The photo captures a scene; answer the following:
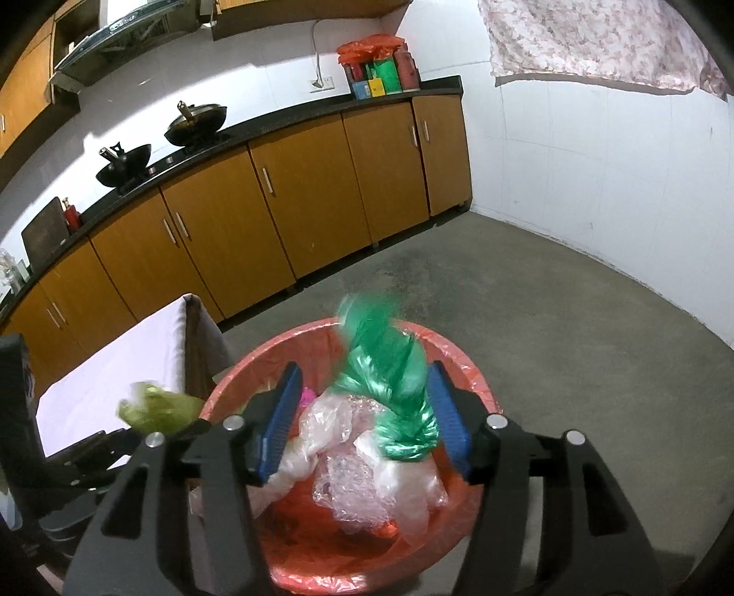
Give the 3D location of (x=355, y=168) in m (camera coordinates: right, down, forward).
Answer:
(-0.042, -0.576, 1.145)

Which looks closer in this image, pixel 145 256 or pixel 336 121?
pixel 145 256

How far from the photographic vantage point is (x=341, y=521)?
0.667 ft

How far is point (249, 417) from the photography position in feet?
0.266

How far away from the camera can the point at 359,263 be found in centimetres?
138.0

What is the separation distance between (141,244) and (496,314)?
1.365 meters

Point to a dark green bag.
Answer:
(390,390)

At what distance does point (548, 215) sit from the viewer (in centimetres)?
114.8

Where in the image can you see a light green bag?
(155, 407)

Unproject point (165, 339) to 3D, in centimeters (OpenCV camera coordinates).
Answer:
(-30.4, 6.1, 34.7)

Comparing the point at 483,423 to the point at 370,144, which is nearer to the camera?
the point at 483,423

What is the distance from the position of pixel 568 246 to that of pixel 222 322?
174.3cm

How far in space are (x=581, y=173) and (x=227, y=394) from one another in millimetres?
1408

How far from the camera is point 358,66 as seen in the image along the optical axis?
1.235 metres

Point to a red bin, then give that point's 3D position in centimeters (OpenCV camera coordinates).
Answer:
(464, 361), at (8.7, 5.5, 23.5)

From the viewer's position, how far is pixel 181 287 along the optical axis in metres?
0.993

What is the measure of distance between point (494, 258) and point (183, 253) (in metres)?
1.333

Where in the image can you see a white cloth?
(123, 372)

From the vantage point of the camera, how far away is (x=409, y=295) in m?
1.117

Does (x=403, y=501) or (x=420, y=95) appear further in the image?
(x=420, y=95)

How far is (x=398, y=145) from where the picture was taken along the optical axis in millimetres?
1180
